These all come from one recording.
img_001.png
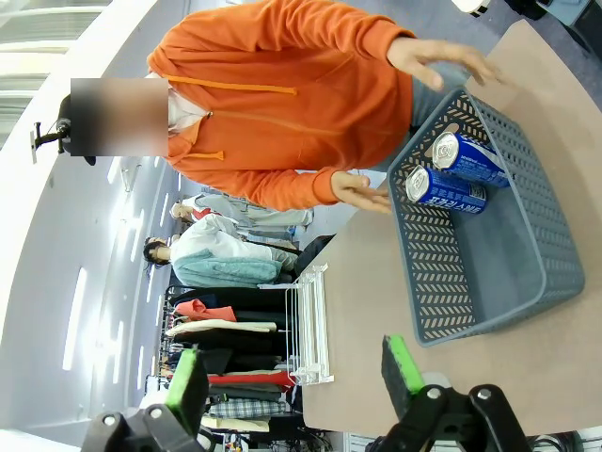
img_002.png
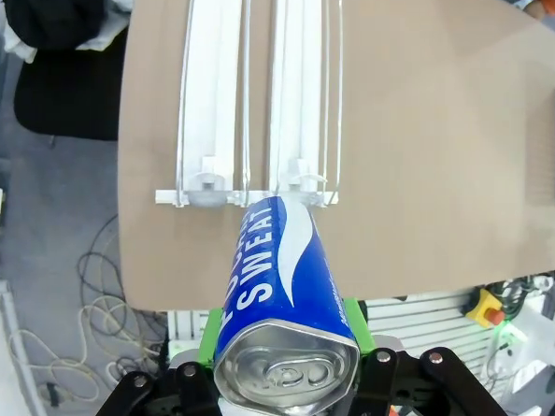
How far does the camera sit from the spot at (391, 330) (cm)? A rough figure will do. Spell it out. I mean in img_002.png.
sixty-nine centimetres
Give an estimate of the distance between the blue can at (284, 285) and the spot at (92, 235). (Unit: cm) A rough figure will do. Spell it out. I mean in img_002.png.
one hundred thirty-seven centimetres
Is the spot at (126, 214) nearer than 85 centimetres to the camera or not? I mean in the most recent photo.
yes
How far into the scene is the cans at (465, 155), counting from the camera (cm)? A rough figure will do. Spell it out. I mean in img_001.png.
forty-three centimetres
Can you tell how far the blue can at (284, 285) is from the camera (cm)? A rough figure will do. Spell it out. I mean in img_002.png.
twelve centimetres
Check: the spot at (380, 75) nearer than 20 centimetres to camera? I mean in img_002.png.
no
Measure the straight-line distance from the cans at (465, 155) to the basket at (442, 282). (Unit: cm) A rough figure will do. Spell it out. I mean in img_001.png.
twenty-two centimetres
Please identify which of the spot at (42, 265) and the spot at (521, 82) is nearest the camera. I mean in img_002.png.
the spot at (521, 82)
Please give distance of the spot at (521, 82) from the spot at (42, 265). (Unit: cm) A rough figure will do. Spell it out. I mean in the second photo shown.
one hundred seventy-four centimetres
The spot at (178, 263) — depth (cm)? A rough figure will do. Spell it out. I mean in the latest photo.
forty-four centimetres
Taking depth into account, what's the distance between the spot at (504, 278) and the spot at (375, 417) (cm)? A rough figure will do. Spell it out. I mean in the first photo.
forty-seven centimetres
